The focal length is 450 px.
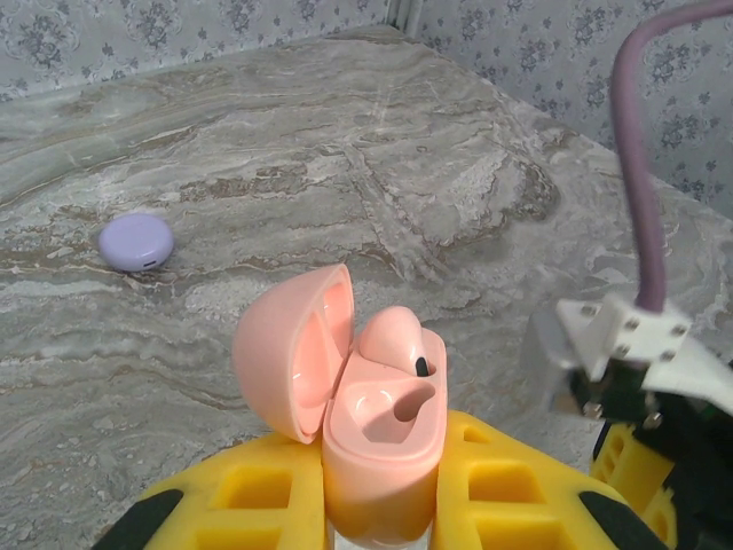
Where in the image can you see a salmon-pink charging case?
[384,435]

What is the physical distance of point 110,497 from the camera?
231 millimetres

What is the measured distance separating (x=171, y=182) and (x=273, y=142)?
114 millimetres

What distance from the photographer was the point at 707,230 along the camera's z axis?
50.1 centimetres

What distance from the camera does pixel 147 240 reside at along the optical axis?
0.323 meters

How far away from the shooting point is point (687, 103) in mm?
568

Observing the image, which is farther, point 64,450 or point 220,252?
point 220,252

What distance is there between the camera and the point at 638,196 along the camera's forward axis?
0.439ft

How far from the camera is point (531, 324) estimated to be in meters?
0.178

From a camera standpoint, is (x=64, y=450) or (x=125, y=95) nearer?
(x=64, y=450)

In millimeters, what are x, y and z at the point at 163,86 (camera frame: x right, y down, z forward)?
(-230, -208, 491)

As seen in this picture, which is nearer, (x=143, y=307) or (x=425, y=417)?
(x=425, y=417)

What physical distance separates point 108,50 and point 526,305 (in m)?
0.513

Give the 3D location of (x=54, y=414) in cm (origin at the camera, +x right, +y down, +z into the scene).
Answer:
(-18.0, 7.9, 25.2)

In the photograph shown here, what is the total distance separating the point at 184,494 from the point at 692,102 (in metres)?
0.708

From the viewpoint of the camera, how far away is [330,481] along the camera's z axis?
0.069m

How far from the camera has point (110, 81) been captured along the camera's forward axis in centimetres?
47.6

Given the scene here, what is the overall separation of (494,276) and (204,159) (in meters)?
0.287
